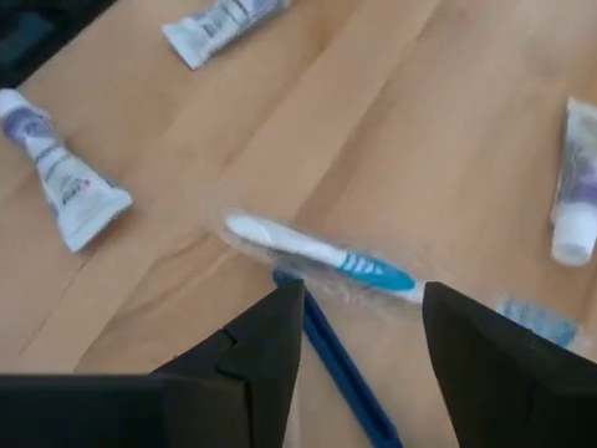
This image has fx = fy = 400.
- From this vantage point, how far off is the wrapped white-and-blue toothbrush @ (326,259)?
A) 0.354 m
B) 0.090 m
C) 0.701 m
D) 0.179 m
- D) 0.179 m
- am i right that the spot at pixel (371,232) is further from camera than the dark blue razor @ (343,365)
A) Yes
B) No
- A) Yes
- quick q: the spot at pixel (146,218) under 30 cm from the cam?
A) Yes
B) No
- A) Yes
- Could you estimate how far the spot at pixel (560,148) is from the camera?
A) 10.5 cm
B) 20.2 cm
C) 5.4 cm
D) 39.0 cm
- B) 20.2 cm
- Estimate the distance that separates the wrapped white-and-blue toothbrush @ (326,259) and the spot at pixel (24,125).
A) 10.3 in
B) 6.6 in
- B) 6.6 in
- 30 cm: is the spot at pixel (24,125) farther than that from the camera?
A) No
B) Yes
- A) No
